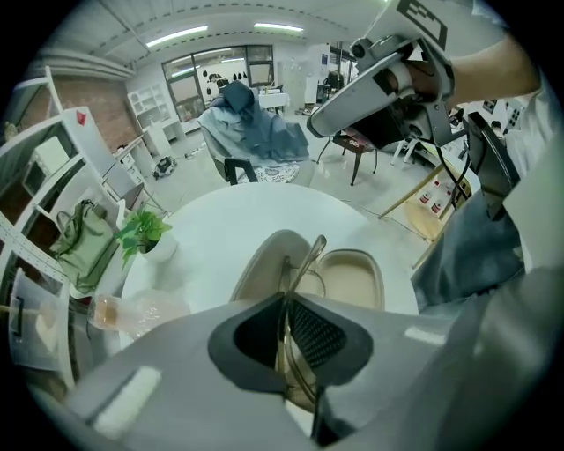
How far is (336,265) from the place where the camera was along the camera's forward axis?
0.490 ft

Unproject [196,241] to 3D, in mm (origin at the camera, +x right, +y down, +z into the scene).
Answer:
(-144, 25, 197)

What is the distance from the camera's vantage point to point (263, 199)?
0.246 m

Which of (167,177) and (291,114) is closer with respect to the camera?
(167,177)

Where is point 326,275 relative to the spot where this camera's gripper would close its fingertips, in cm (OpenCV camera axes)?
(4.2, 0.4, 3.9)

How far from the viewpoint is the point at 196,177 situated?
1.511 metres

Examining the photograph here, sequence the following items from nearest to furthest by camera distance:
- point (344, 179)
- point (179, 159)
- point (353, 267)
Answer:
point (353, 267) < point (344, 179) < point (179, 159)

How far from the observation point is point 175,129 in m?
2.539

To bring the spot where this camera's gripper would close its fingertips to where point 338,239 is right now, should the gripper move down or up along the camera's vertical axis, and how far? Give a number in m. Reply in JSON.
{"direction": "up", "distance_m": 0.035}

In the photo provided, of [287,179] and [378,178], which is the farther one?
[378,178]

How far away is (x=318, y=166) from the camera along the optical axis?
1485 millimetres

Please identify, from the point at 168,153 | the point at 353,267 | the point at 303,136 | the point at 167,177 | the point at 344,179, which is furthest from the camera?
the point at 168,153

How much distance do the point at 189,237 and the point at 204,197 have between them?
100 millimetres

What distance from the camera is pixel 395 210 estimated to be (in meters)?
1.074

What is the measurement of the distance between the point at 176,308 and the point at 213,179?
1.654 m

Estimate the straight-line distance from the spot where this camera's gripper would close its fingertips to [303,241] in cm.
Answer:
6.0

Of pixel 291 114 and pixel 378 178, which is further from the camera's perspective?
pixel 291 114

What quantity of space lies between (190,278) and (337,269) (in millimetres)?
200

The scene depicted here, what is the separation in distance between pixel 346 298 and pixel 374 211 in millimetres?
1228

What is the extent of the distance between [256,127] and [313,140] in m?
1.809

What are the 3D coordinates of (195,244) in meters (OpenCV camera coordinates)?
(-0.146, 0.029, 0.195)

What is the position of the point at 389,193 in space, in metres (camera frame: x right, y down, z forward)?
(1.142, -0.363, 1.206)

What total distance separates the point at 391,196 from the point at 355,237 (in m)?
1.474

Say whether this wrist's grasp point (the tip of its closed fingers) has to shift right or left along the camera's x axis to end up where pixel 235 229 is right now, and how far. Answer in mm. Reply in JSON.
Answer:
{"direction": "left", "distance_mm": 86}

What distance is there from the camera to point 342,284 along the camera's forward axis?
0.135 m

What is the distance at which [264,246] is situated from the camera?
0.389 ft

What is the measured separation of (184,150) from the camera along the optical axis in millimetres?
2190
